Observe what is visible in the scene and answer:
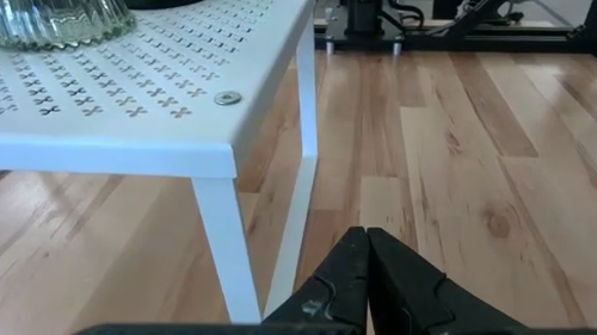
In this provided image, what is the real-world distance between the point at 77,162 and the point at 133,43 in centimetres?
9.7

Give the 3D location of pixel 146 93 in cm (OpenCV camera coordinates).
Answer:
(-5.7, -2.8, 15.2)

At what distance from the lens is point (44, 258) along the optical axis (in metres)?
0.296

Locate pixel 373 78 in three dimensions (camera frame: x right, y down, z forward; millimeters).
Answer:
(104, -124, 537)

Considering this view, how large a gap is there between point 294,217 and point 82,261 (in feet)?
0.518

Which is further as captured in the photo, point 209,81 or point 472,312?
point 209,81

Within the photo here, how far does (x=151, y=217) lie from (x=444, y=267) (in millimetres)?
234

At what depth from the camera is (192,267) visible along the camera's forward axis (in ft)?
0.915

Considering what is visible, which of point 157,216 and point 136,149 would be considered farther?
point 157,216

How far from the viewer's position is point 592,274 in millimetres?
244

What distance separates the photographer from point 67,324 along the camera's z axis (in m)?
0.247

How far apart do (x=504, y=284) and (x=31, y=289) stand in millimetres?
320

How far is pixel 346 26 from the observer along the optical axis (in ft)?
2.068

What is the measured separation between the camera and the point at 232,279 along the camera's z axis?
158mm

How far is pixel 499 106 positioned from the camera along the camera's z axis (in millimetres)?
447

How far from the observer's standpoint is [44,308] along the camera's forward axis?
260 mm

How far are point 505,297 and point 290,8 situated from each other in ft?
0.756

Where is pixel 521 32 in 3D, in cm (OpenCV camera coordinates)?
(36.5, -22.1, 61.2)

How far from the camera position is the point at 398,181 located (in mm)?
344

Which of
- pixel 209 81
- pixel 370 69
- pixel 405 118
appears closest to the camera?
pixel 209 81

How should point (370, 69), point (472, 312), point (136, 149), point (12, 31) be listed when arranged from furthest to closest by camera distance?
point (370, 69)
point (12, 31)
point (136, 149)
point (472, 312)

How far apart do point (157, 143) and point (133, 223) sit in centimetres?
22.4

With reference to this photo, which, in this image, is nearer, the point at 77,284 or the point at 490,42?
the point at 77,284
